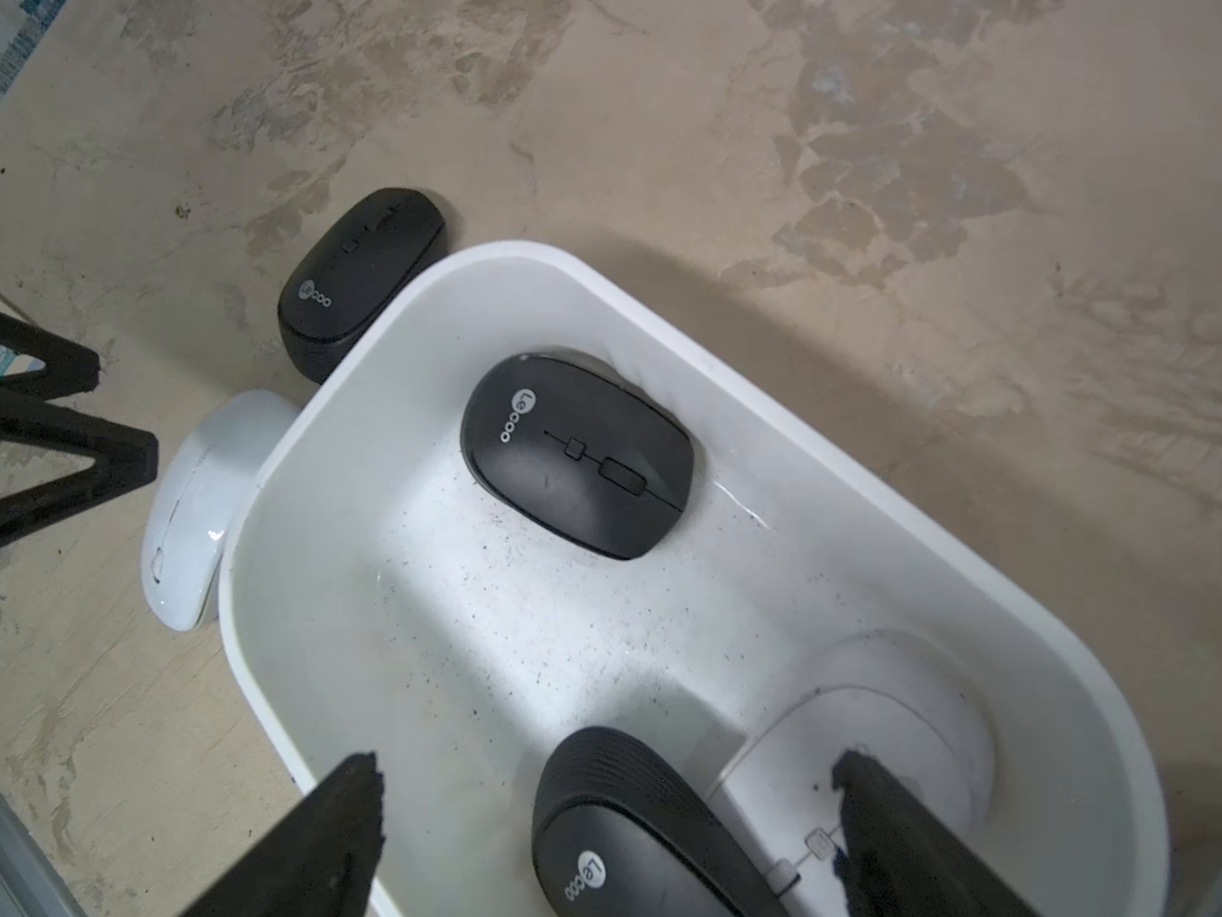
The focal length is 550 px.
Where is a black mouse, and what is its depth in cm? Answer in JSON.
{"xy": [382, 245], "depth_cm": 25.6}
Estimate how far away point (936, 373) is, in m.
0.205
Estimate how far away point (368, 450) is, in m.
0.212
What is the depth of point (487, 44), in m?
0.301
